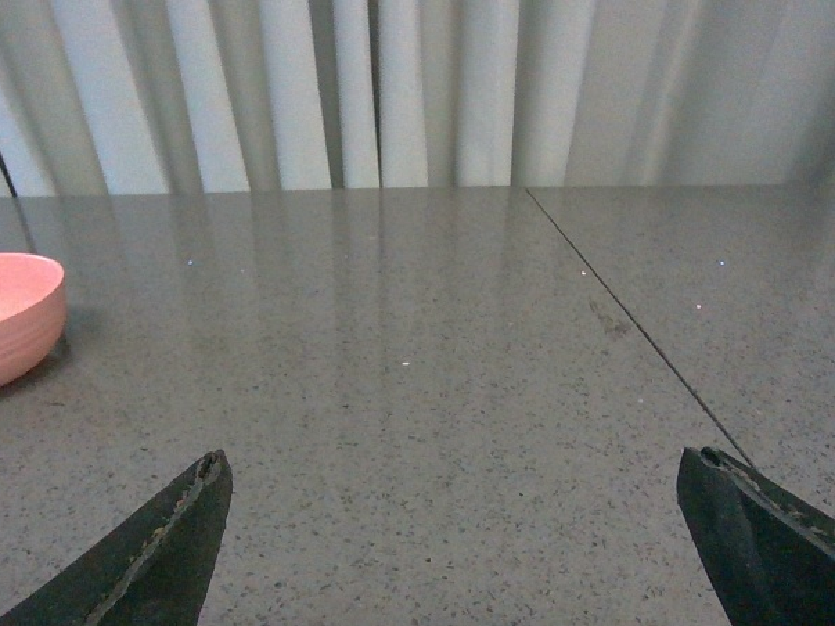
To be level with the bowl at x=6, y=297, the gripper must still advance 0.277 m.
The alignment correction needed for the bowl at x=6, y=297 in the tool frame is 0.285 m to the left and 0.100 m down.
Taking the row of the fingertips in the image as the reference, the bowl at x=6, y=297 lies above it.
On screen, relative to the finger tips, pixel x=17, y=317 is higher.
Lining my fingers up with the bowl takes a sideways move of 0.285 m to the left.
